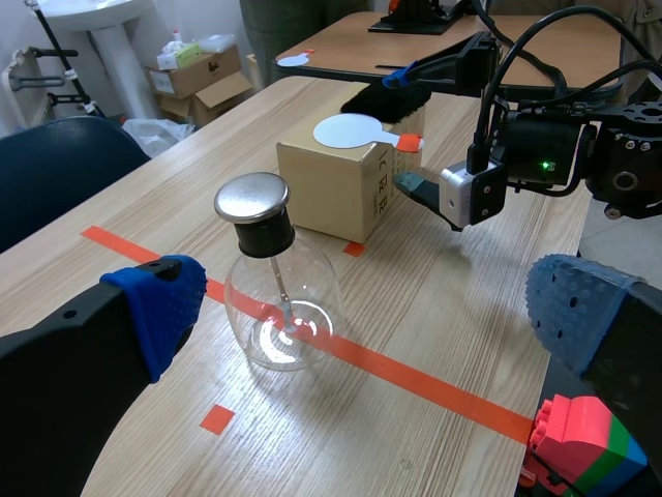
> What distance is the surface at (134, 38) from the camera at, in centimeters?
about 212.6 centimeters
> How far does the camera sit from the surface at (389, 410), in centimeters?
about 30.8 centimeters
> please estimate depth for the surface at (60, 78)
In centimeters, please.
about 167.9 centimeters
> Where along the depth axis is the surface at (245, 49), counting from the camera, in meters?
about 2.427 meters
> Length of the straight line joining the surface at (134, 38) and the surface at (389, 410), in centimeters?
about 247.3 centimeters
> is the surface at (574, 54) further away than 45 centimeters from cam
yes
